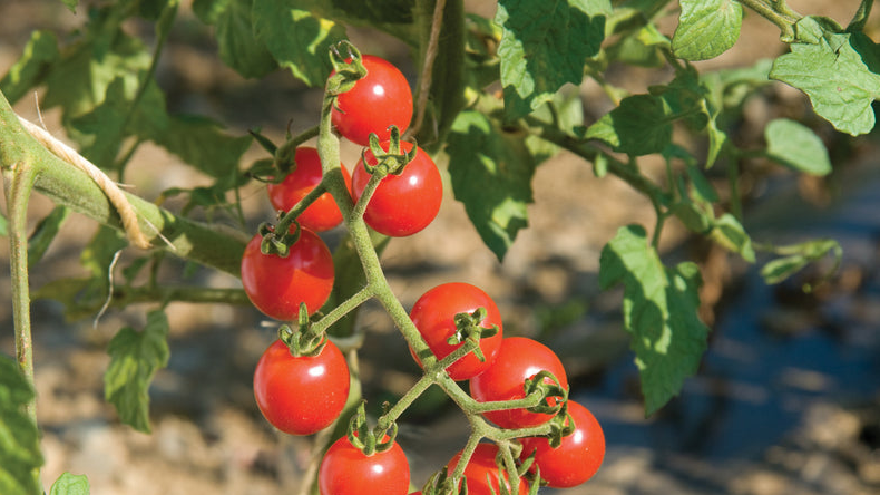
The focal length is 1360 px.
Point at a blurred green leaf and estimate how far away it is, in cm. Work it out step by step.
Position in the image: (490, 177)
Opposite edges: (472, 110), (509, 246)
Size in pixels = sqrt((509 - 472)^2 + (246 - 110)^2) = 141 px
True size ≈ 4.5 cm
Distance = focal length * true size / size in pixels = 1360 * 4.5 / 141 = 43.4 cm
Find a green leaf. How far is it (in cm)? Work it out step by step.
Position in the image: (656, 312)
Opposite edges: (632, 225), (678, 390)
Size in pixels = sqrt((678 - 632)^2 + (390 - 225)^2) = 171 px
True size ≈ 5.4 cm
Distance = focal length * true size / size in pixels = 1360 * 5.4 / 171 = 42.9 cm
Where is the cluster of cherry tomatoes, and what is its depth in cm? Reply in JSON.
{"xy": [446, 327], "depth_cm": 35.5}
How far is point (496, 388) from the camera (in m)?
0.365
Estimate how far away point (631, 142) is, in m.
0.404
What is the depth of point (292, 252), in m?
0.365
